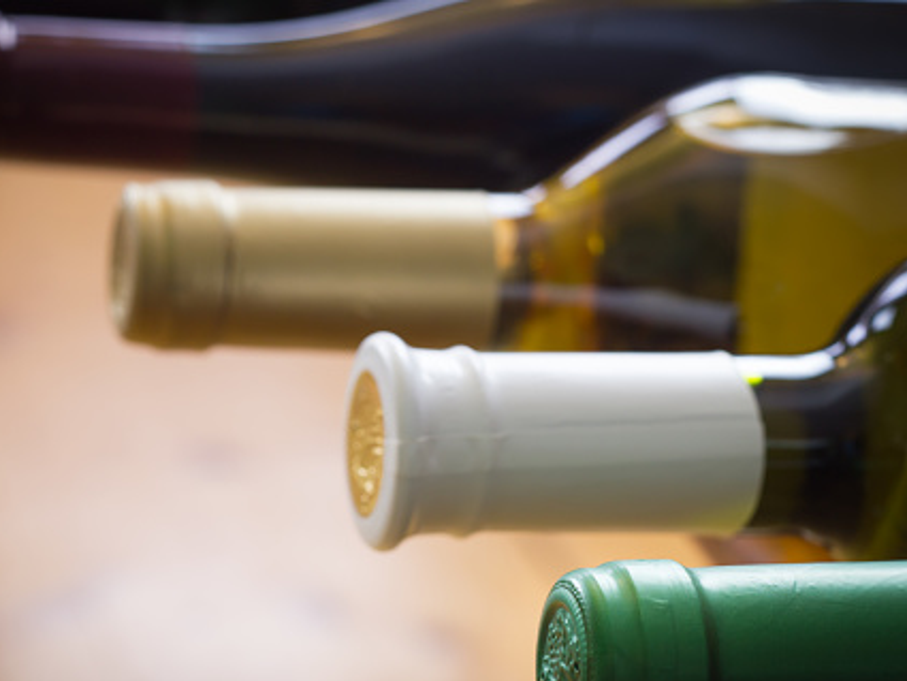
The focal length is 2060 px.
Ranking the dark glass bottle neck at (x=809, y=440) and the surface at (x=784, y=92) by depth, the farther comes out as the surface at (x=784, y=92).
Relative to the camera, the cream colored foil capsule at (x=304, y=267) is deeper than the gold embossed seal at (x=366, y=445) by 6.4 cm.
Of the bottle cap seal at (x=549, y=440) and the surface at (x=410, y=218), the more distant from the viewpoint is the surface at (x=410, y=218).
Along the camera's viewing axis, the surface at (x=641, y=186) is 43.0 cm out.
The z-distance from the camera to the surface at (x=741, y=92) is 44.0 cm.
Measured in 3D, the distance from the bottle cap seal at (x=549, y=440) to the gold embossed seal at (x=366, y=445) is 3.0 cm.
